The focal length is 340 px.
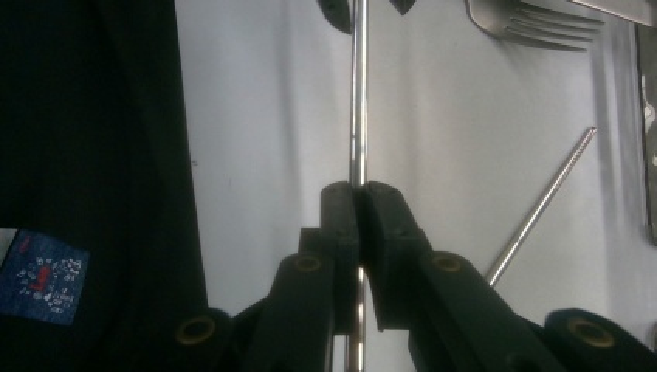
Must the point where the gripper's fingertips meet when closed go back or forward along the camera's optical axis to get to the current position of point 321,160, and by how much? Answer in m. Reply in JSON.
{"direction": "forward", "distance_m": 0.061}

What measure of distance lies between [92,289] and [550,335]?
0.788 ft

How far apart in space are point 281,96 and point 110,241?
0.467 feet

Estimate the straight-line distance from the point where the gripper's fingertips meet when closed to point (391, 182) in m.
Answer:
0.07

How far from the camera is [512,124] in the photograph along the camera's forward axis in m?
0.18

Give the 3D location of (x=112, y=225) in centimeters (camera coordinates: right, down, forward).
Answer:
(-13.4, 2.5, 20.9)

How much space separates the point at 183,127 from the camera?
17.0 centimetres

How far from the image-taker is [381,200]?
3.30 inches

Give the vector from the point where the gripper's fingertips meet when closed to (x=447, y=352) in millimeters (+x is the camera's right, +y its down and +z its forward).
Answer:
(10, 20, -59)

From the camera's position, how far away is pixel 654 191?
181 mm

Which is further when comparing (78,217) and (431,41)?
(78,217)

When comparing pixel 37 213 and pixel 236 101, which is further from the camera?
pixel 37 213

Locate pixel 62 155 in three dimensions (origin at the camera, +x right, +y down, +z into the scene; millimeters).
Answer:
(-154, -18, 195)

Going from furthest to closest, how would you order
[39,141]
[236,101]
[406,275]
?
[39,141] > [236,101] > [406,275]

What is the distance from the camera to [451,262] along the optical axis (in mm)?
68

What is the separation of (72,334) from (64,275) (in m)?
0.04

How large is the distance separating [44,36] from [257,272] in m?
0.17

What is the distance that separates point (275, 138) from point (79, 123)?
12.1 cm

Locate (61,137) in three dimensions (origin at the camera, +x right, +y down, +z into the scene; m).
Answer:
(-0.154, -0.028, 0.193)

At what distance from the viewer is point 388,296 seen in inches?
2.89

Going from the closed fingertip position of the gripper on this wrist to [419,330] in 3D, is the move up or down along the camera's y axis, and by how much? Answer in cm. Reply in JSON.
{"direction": "down", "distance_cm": 2.2}

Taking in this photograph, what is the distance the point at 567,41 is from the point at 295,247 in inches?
7.33

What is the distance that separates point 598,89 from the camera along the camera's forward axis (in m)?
0.19

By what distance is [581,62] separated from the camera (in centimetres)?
18.5

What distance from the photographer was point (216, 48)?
16.9cm

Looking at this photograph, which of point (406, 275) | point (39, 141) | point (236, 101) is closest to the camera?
point (406, 275)

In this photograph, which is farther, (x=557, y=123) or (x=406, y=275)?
(x=557, y=123)
